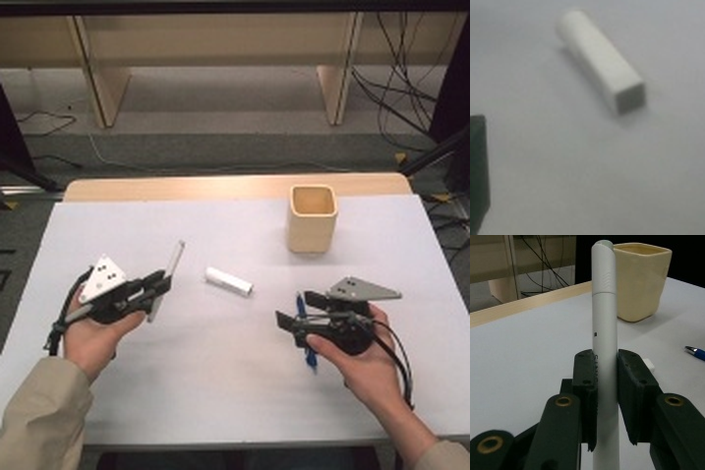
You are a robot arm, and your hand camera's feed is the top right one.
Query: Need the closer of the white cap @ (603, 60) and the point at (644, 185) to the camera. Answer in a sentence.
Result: Comparing the white cap @ (603, 60) and the point at (644, 185), the smaller distance from the camera belongs to the point at (644, 185).
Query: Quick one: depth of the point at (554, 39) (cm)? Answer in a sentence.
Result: Seen from the camera, the point at (554, 39) lies at a depth of 30 centimeters.
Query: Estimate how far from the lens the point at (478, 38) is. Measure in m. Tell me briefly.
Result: The depth of the point at (478, 38) is 0.32 meters.
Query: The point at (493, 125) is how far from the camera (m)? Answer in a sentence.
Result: The distance from the camera to the point at (493, 125) is 0.24 meters.
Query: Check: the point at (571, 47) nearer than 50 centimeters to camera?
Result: yes
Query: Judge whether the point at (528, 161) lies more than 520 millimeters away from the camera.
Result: no
